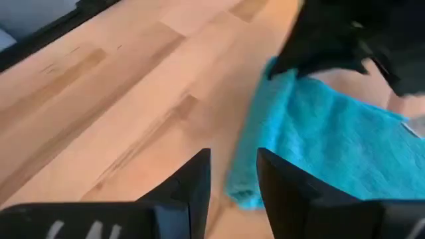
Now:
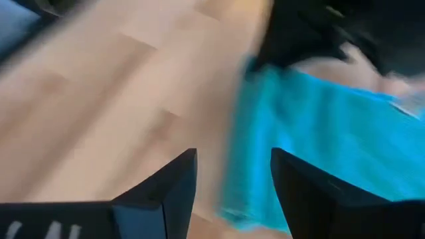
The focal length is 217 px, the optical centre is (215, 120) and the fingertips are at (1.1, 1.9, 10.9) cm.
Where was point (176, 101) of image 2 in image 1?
[200, 87]
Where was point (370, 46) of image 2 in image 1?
[387, 64]
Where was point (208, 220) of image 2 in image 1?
[216, 197]
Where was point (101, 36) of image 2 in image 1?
[141, 23]
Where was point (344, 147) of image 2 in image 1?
[350, 155]
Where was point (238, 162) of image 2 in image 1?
[249, 151]
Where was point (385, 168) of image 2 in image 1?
[385, 180]
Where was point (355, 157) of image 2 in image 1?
[359, 165]
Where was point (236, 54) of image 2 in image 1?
[261, 53]
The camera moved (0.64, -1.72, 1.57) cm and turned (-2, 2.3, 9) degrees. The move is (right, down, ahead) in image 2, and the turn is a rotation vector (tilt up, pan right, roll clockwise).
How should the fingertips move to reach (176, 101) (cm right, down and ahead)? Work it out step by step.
Same point in image 1: (200, 87)
Lens distortion: small
With the camera's turn undone = (200, 87) rotated by (2, -2.3, -9) degrees = (186, 83)
Parallax in y = 83 − 101 = -18 px
Pixels from centre = 83 − 120 = -37 px
Depth = (focal length × move down − pixels from centre × move ahead) / parallax = (217 × (-1.72) − (-37) × 1.57) / (-18) = (-373.24 − (-58.09)) / (-18) = -315.15 / (-18) = 17.5 cm
Right of the camera = (x − centre x) × depth / focal length = (176 − 215) × 17.5 / 217 = -3.1 cm
Down from the camera = (y − centre y) × depth / focal length = (101 − 120) × 17.5 / 217 = -1.5 cm
From the fingertips = (right, down, depth) − fingertips = (-3.1, -1.5, 17.5) − (1.1, 1.9, 10.9) = (-4.2, -3.4, 6.6) cm
Between the fingers? no
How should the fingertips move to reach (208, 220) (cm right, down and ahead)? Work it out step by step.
Same point in image 1: (216, 197)
Lens distortion: small
With the camera's turn undone = (216, 197) rotated by (2, -2.3, -9) degrees = (219, 188)
Parallax in y = 188 − 220 = -32 px
Pixels from centre = 188 − 120 = 68 px
Depth = (focal length × move down − pixels from centre × move ahead) / parallax = (217 × (-1.72) − 68 × 1.57) / (-32) = (-373.24 − 106.76) / (-32) = -480 / (-32) = 15.0 cm
Right of the camera = (x − centre x) × depth / focal length = (208 − 215) × 15.0 / 217 = -0.5 cm
Down from the camera = (y − centre y) × depth / focal length = (220 − 120) × 15.0 / 217 = 6.9 cm
From the fingertips = (right, down, depth) − fingertips = (-0.5, 6.9, 15.0) − (1.1, 1.9, 10.9) = (-1.6, 5.0, 4.1) cm
Between the fingers? no
